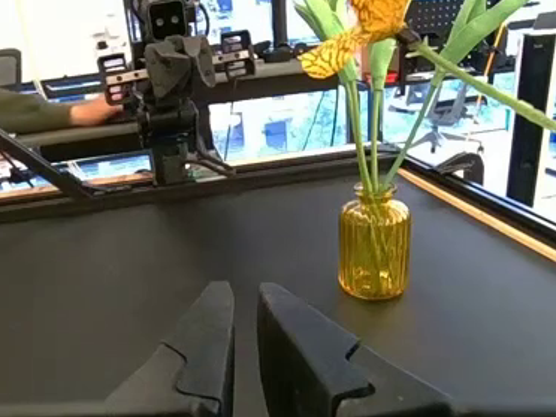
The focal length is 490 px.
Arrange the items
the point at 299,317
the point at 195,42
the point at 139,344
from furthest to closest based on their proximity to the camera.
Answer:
the point at 195,42, the point at 139,344, the point at 299,317

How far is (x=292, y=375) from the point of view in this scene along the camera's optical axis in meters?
0.078

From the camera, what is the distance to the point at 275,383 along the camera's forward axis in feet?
0.288

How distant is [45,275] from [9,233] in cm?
17.3

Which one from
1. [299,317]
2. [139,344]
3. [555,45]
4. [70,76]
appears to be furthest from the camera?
[70,76]

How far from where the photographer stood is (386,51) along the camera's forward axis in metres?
0.430

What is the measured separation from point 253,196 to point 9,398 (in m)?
0.453

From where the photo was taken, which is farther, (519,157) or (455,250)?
(519,157)

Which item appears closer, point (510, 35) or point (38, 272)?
point (38, 272)

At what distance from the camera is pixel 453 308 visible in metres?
0.428

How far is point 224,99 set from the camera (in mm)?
1035

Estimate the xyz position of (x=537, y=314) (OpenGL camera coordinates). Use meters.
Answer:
(0.207, -0.086, -0.420)

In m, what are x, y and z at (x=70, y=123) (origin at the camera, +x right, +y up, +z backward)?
(-0.463, 0.192, -1.034)

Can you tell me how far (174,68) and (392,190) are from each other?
26.8cm

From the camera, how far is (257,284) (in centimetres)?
47.6

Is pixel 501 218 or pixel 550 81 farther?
pixel 550 81

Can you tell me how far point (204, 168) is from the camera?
783 mm

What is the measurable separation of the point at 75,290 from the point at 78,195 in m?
0.274

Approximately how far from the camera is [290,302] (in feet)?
0.307

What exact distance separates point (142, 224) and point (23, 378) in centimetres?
31.0

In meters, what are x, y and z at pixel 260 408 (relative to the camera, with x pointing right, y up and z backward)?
(-0.012, -0.133, -0.320)

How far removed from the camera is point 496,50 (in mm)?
2369

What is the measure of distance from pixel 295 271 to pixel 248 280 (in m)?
0.048
